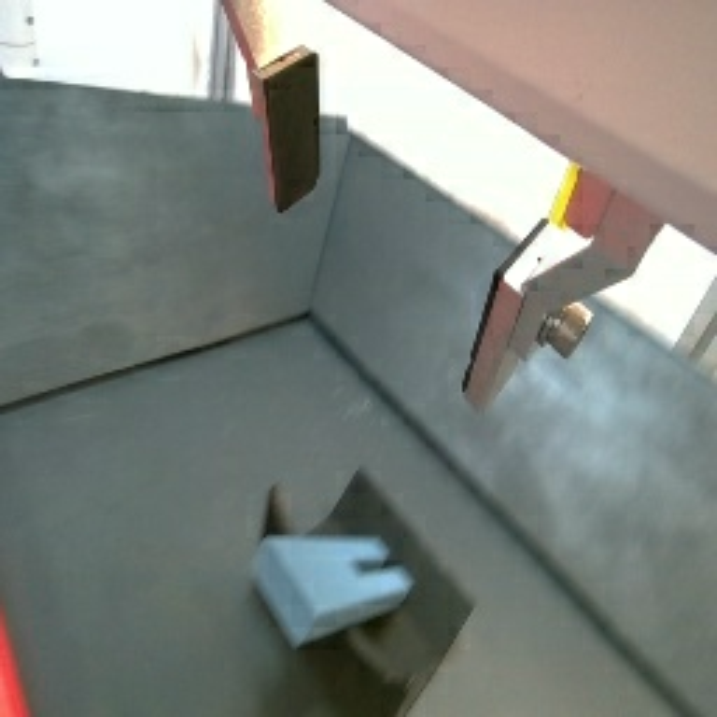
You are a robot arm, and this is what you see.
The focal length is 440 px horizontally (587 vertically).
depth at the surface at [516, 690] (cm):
32.0
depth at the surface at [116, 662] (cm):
26.2
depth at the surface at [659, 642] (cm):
36.0
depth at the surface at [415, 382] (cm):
49.4
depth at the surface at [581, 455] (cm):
41.9
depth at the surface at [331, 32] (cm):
79.7
